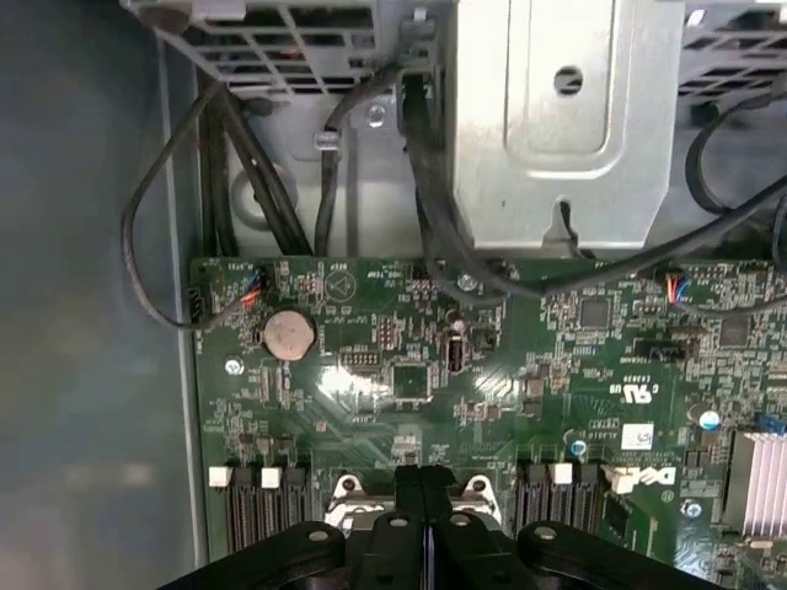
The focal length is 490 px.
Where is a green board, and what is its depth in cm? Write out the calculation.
Location: (599, 368)
Endpoints: (196, 353), (730, 437)
Apparent span = sqrt((730 - 196)^2 + (437 - 353)^2) = 541 px
True span: about 22.8 cm
Depth = focal length * true span / apparent span = 490 * 22.8 / 541 = 20.7 cm
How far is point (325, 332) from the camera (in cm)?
19.9
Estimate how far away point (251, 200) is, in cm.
20.5
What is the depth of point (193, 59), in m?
0.145
